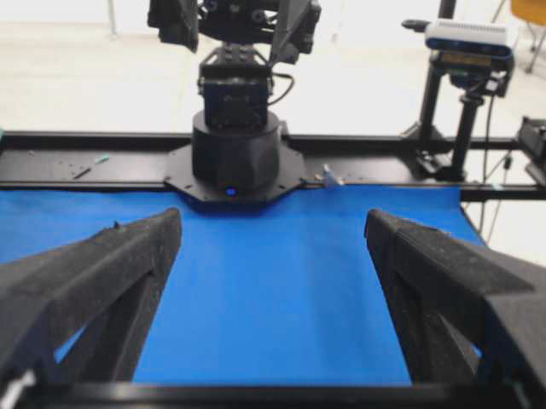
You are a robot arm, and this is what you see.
Give the depth of the spot at (60,159) relative to the camera. -> 82.5 cm
Give the depth of the spot at (72,183) relative to the camera. -> 73.4 cm
Give the depth of the spot at (526,364) relative to the camera. -> 8.7 cm
Give the depth of the spot at (99,105) relative to the camera. -> 264.1 cm
Give the depth of the spot at (270,381) relative to the camera. -> 48.0 cm
Give the depth of the spot at (146,214) relative to the camera. -> 69.4 cm
Would the spot at (116,99) be more than 500 cm from the camera in this shot? -> nope
